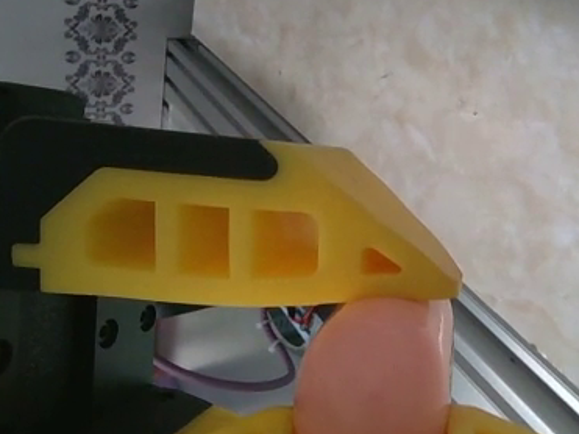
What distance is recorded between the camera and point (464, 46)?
309 millimetres

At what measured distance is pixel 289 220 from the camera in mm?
95

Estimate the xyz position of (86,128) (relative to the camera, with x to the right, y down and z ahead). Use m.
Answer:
(-0.029, -0.013, 0.092)

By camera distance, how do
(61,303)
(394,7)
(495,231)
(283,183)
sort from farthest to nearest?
1. (394,7)
2. (495,231)
3. (61,303)
4. (283,183)

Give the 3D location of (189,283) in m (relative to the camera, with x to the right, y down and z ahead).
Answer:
(-0.014, 0.010, 0.093)

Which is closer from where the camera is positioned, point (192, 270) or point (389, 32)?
point (192, 270)

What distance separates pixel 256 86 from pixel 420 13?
210 mm

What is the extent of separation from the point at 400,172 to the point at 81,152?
29.2 cm

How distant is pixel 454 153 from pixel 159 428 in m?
0.235

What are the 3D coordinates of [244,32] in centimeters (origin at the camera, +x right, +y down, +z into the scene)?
(-3.7, -15.7, 52.6)

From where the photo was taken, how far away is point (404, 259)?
93 mm

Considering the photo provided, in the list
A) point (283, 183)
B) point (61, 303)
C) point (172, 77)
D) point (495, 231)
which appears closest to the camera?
point (283, 183)

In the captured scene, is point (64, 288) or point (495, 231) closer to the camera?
point (64, 288)

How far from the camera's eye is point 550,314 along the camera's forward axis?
11.12 inches

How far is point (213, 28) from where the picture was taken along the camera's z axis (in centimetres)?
58.0

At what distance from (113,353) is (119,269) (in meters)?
0.055

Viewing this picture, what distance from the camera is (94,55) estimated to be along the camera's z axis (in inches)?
26.09

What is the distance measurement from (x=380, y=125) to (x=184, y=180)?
300 millimetres

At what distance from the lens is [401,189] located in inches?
14.49

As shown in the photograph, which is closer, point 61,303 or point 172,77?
point 61,303

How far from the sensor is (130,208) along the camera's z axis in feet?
0.315

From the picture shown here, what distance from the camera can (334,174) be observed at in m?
0.094

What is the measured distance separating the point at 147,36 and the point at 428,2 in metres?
0.423
